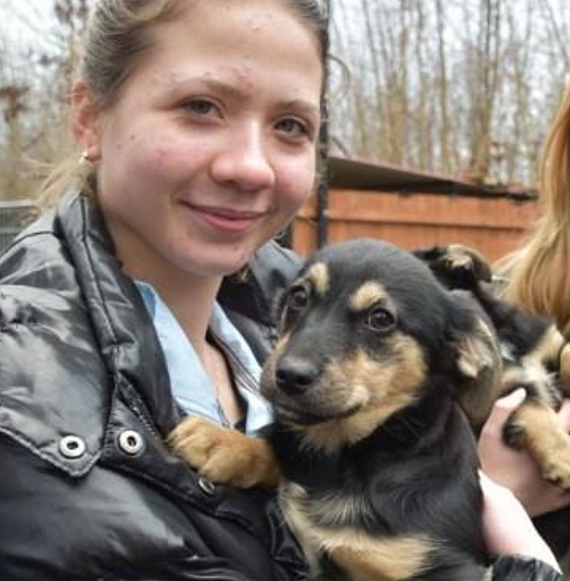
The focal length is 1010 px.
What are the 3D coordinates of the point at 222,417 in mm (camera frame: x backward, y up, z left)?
(-2196, -277, 136)

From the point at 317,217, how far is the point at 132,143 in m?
5.72

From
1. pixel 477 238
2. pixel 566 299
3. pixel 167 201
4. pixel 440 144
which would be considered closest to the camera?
pixel 167 201

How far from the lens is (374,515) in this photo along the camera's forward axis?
79.4 inches

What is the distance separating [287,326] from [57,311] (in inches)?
38.0

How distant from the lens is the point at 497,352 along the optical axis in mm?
2469

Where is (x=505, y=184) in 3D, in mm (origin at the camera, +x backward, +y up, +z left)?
(-12225, 1287, -2683)

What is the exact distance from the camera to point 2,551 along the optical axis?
1351 mm

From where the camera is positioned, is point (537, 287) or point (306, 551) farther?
point (537, 287)

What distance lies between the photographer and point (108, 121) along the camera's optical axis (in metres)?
2.02

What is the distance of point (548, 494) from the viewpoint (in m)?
2.55

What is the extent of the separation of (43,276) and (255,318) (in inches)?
36.9

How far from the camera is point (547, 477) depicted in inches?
99.2

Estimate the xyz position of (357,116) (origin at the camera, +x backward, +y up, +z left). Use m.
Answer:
(-16.27, 2.77, -1.16)

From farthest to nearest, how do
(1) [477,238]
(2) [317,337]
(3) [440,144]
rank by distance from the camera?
(3) [440,144], (1) [477,238], (2) [317,337]

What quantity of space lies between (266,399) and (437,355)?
1.48 ft

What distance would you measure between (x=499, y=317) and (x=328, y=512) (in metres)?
1.26

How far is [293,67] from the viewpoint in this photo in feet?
6.48

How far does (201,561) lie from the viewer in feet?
4.87

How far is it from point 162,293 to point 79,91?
45 centimetres

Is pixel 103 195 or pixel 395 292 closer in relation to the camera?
pixel 103 195

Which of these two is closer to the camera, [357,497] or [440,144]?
[357,497]

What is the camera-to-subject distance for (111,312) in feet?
5.49
